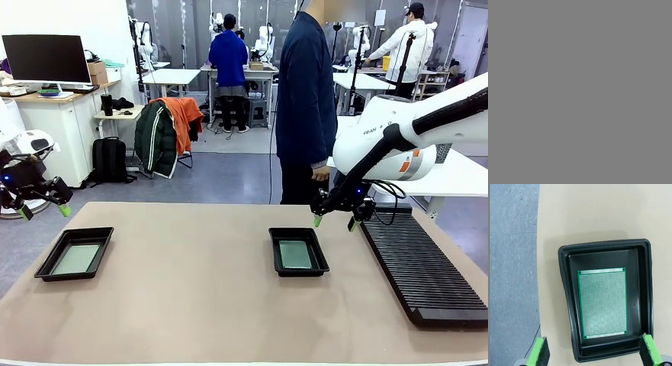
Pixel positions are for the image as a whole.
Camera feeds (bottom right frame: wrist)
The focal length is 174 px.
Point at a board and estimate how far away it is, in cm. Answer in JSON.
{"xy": [602, 304], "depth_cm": 28.7}
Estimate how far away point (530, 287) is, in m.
1.102
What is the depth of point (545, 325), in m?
0.282
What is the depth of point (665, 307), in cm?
31.0
